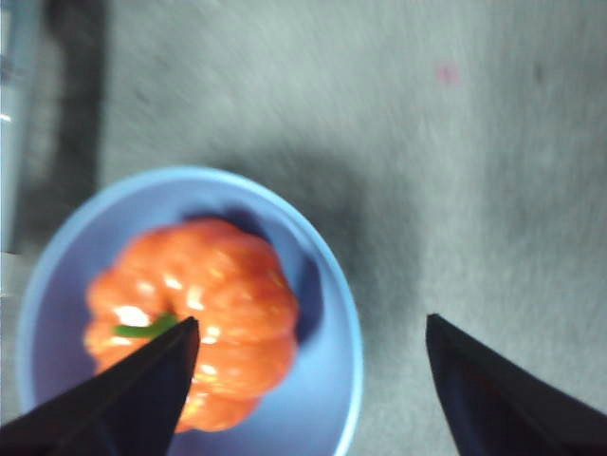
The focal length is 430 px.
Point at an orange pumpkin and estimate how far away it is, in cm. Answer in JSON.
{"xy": [210, 271], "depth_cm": 15.0}
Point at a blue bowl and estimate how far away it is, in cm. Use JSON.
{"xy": [306, 417], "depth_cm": 17.4}
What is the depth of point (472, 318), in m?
0.18
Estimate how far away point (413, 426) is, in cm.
18.3
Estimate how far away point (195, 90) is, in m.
0.23
